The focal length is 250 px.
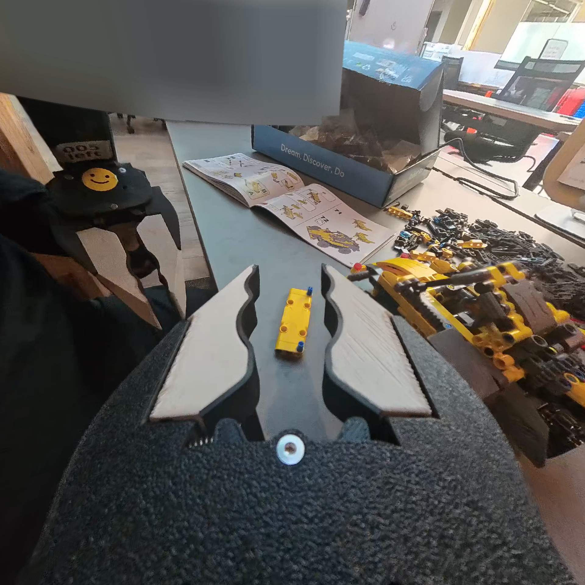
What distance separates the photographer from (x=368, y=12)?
7.563 feet

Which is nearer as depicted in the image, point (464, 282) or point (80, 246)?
point (464, 282)

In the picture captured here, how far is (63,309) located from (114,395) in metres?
0.214

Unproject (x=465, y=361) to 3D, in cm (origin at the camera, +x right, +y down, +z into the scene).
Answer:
(10.2, 4.1, 14.5)

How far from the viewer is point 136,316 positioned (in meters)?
0.305

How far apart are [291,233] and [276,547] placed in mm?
314

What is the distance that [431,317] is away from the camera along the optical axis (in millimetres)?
178

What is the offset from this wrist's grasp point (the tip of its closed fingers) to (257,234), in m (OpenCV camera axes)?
(-0.044, -0.061, 0.165)

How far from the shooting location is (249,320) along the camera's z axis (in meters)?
0.103

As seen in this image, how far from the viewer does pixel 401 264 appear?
0.228m

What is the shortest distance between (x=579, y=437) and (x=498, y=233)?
0.333m

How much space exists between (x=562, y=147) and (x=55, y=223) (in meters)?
0.652

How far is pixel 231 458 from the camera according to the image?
5.0cm

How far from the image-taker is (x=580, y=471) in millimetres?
167

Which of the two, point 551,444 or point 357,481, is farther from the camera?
point 551,444

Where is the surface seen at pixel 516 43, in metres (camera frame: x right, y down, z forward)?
(3.877, -4.303, 4.240)

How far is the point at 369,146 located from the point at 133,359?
46.9 cm

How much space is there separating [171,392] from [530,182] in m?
2.374

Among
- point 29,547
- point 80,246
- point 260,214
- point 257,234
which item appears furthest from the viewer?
point 260,214

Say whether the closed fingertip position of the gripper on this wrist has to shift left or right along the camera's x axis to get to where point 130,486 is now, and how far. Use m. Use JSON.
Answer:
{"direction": "left", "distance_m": 0.032}

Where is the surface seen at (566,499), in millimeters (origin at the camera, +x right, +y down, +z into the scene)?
(172, 130, 154)

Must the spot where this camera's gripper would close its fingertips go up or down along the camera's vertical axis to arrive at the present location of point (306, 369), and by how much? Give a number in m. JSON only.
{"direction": "down", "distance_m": 0.075}

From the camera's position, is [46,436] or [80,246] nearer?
[46,436]

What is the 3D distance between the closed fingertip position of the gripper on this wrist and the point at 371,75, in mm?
346

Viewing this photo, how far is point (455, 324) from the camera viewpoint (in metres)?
0.172

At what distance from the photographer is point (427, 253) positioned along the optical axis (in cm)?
32.2

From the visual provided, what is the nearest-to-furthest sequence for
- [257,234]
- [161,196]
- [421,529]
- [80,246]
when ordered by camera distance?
[421,529] < [80,246] < [161,196] < [257,234]
